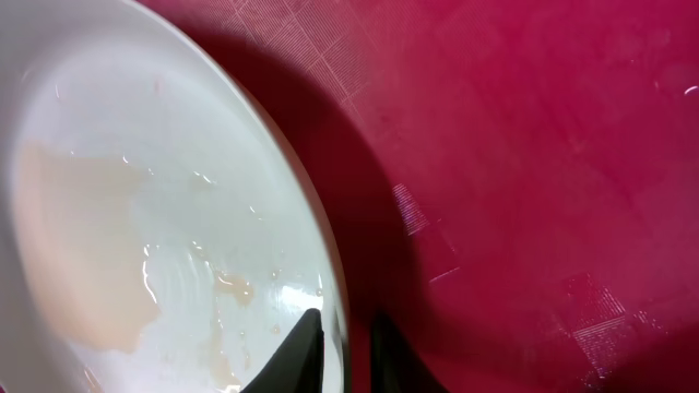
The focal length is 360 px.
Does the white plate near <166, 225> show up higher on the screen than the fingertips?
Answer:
Yes.
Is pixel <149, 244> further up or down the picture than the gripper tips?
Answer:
Pixel <149, 244> is further up in the picture.
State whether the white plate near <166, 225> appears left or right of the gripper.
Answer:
For the white plate near <166, 225>, it's left.
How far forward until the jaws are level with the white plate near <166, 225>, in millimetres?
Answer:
42 mm in the pointing direction.
